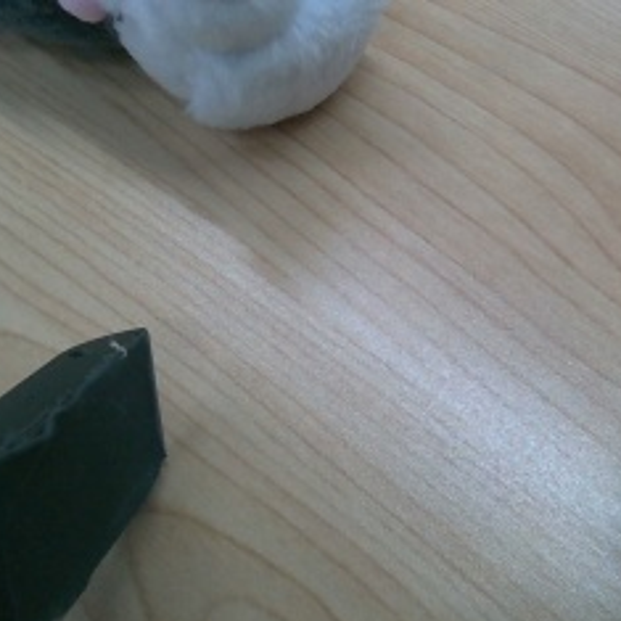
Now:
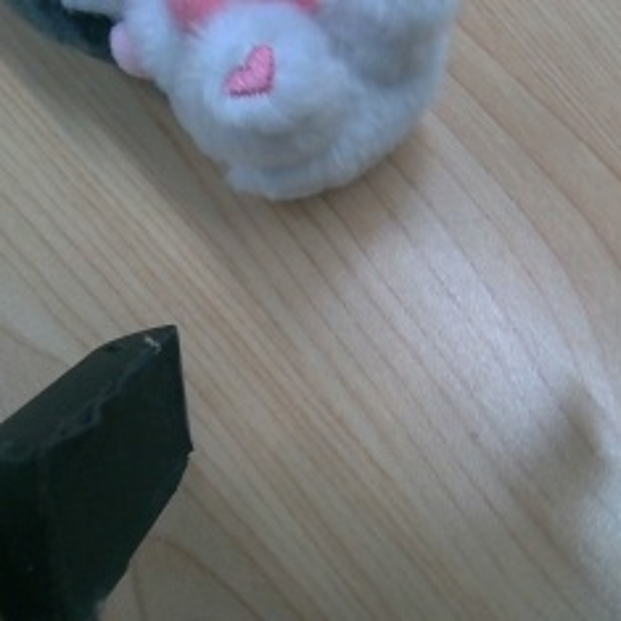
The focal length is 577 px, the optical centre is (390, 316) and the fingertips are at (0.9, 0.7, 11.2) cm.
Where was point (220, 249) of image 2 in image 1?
[192, 200]
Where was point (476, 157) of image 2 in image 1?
[439, 80]
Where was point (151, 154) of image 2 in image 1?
[110, 131]
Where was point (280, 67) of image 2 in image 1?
out of view
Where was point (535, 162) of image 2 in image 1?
[498, 75]
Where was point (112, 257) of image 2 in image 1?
[75, 227]
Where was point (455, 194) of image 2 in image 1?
[427, 113]
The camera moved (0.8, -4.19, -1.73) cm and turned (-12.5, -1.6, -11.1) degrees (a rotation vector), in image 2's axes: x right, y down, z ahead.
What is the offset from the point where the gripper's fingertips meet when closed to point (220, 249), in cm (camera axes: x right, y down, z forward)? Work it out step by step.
In image 1: (192, 200)
Lens distortion: small
With the camera's turn undone = (192, 200) rotated by (12.5, 1.6, 11.1) degrees = (235, 25)
Shift in y = 25 - 249 = -224 px
Pixels from centre = 25 - 316 = -291 px
Depth = (focal length * move down - pixels from centre * move ahead) / shift = (577 * (-4.19) - (-291) * (-1.73)) / (-224) = (-2417.63 - 503.43) / (-224) = -2921.06 / (-224) = 13.0 cm
Right of the camera = (x - centre x) * depth / focal length = (220 - 390) * 13.0 / 577 = -3.8 cm
Down from the camera = (y - centre y) * depth / focal length = (249 - 316) * 13.0 / 577 = -1.5 cm
Offset = (right, down, depth) - fingertips = (-3.8, -1.5, 13.0) - (0.9, 0.7, 11.2) = (-4.7, -2.2, 1.8) cm
Is that point where the fingertips would close? no
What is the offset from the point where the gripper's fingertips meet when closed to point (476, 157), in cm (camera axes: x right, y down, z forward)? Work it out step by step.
In image 1: (439, 80)
Lens distortion: small
With the camera's turn undone = (439, 80) rotated by (12.5, 1.6, 11.1) degrees = (526, -67)
Shift in y = -67 - 157 = -224 px
Pixels from centre = -67 - 316 = -383 px
Depth = (focal length * move down - pixels from centre * move ahead) / shift = (577 * (-4.19) - (-383) * (-1.73)) / (-224) = (-2417.63 - 662.59) / (-224) = -3080.22 / (-224) = 13.8 cm
Right of the camera = (x - centre x) * depth / focal length = (476 - 390) * 13.8 / 577 = 2.1 cm
Down from the camera = (y - centre y) * depth / focal length = (157 - 316) * 13.8 / 577 = -3.8 cm
Offset = (right, down, depth) - fingertips = (2.1, -3.8, 13.8) - (0.9, 0.7, 11.2) = (1.2, -4.5, 2.6) cm
Is that point where the fingertips would close? no
